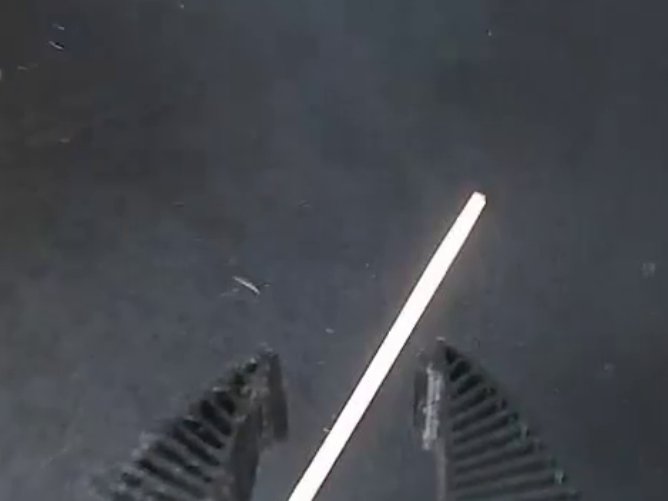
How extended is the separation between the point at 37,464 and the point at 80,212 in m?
0.092

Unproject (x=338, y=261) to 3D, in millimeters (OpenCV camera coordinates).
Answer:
(1, 4, 212)

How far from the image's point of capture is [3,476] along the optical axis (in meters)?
0.227

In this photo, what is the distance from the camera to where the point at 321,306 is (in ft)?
0.703

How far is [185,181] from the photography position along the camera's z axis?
208 millimetres

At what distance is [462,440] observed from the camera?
10.0 cm

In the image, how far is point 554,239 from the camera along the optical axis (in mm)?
209

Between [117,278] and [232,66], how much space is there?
0.078 metres

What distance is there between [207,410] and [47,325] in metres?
0.130

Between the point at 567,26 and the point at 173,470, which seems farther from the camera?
the point at 567,26

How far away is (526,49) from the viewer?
7.85 inches

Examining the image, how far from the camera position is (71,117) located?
8.10 inches

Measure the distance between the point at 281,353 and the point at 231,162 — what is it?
0.065 meters

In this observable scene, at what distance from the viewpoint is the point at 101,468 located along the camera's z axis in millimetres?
226

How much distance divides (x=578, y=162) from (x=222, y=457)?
154mm

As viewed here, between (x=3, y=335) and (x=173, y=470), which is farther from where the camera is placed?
(x=3, y=335)

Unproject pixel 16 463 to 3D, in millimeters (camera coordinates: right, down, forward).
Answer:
(-112, 75, 226)

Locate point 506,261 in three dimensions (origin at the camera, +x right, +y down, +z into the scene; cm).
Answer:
(5.6, 0.4, 21.0)

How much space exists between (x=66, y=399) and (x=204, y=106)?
11.1 cm

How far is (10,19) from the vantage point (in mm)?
201
